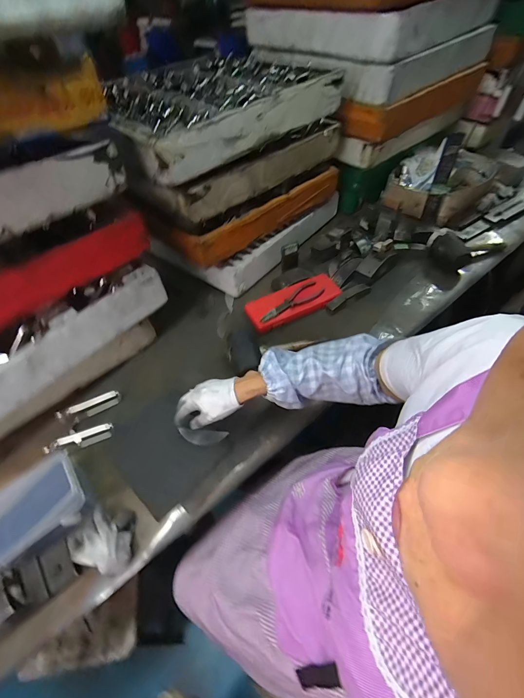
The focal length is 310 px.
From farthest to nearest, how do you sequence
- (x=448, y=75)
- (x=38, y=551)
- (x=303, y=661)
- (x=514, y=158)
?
(x=514, y=158)
(x=448, y=75)
(x=38, y=551)
(x=303, y=661)

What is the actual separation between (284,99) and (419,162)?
67.5cm

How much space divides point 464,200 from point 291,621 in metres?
1.190

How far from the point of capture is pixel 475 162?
3.666ft

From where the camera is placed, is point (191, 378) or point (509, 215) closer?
point (191, 378)

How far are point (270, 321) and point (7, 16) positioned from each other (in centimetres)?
61.9

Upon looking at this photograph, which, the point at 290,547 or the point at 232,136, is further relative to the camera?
the point at 232,136

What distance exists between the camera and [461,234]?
1001 millimetres

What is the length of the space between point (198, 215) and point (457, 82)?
1089 millimetres

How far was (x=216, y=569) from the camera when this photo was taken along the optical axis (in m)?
0.573

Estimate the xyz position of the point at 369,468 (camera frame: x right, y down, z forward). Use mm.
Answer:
(101, 113, 289)

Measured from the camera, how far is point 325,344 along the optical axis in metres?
0.545

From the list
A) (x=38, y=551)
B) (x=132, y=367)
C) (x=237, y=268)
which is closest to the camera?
(x=38, y=551)

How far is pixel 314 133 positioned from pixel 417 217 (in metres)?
0.510

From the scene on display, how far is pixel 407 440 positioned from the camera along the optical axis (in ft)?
0.914

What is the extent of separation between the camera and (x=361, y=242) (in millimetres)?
987

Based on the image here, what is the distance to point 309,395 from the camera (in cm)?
52.0

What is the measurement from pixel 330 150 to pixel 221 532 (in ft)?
3.513

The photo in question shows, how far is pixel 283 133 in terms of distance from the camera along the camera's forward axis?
2.427 ft

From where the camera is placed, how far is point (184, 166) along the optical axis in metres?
0.604

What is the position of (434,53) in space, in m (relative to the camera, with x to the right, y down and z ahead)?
(0.515, -0.883, 0.914)

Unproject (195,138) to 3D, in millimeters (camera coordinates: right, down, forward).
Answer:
(-127, -399, 582)

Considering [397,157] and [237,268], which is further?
[397,157]
